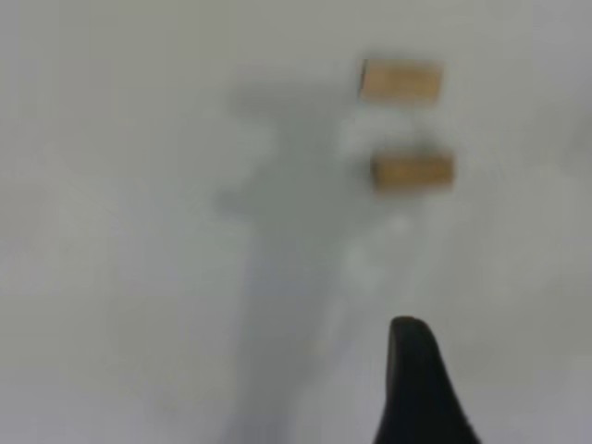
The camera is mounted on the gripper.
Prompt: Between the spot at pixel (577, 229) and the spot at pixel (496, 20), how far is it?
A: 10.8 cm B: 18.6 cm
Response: B

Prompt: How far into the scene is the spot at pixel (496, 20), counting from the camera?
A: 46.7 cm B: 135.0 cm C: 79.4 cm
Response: A

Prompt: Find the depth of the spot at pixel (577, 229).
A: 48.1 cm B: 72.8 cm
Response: A

